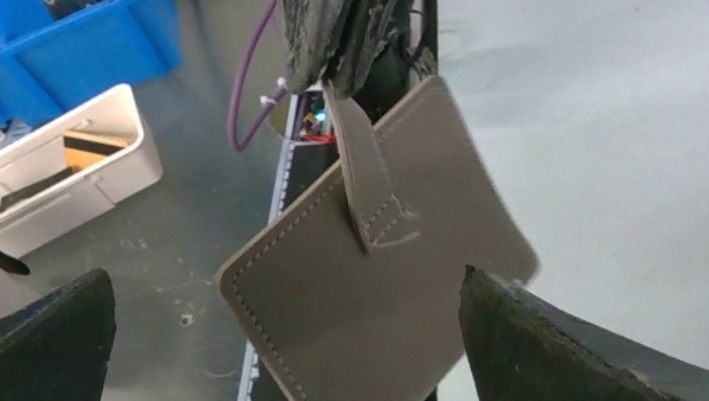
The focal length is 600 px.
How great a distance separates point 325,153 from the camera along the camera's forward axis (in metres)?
0.563

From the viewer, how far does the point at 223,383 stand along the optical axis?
458 mm

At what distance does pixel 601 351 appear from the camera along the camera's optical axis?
0.095m

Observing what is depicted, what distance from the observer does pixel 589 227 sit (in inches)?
18.35

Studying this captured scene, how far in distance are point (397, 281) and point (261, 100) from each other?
46.5 cm

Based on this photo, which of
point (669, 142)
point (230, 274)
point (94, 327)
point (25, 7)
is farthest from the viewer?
point (25, 7)

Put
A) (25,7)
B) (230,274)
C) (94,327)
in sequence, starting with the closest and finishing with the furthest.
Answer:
1. (94,327)
2. (230,274)
3. (25,7)

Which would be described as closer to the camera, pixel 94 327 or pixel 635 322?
pixel 94 327

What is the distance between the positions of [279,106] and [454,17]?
20.0cm

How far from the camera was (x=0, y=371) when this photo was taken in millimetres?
83

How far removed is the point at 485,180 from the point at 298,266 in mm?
77

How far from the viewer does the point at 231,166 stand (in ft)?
1.909

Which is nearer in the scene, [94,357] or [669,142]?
[94,357]

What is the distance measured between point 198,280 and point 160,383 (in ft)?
0.306

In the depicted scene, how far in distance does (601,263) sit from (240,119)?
363mm

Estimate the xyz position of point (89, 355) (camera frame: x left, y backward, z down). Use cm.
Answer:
(5.6, -12.1, 3.3)

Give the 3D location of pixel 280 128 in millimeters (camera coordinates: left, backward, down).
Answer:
(75, -595, -71)

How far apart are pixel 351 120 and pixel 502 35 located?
19.09 inches

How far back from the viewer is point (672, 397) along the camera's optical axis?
0.075 metres

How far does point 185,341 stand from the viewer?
0.484 m

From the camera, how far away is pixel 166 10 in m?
0.684

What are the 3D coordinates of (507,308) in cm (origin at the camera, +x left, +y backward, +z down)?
(-2.9, -12.0, 2.1)

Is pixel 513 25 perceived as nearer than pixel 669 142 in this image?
No
